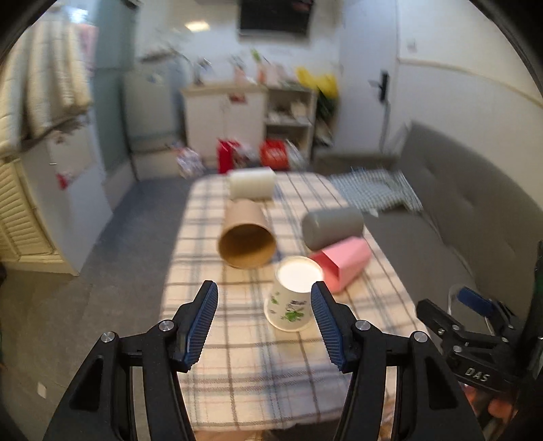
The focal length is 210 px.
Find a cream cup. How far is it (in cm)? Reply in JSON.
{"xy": [252, 183], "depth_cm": 45.1}
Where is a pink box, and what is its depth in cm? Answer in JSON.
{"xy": [343, 266], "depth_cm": 26.1}
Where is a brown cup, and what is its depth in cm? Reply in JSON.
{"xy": [247, 239], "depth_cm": 38.2}
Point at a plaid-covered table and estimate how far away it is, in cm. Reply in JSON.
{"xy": [238, 356], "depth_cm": 21.9}
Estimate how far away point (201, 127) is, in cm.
166.6
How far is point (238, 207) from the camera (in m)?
0.334
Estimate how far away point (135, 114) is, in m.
1.363
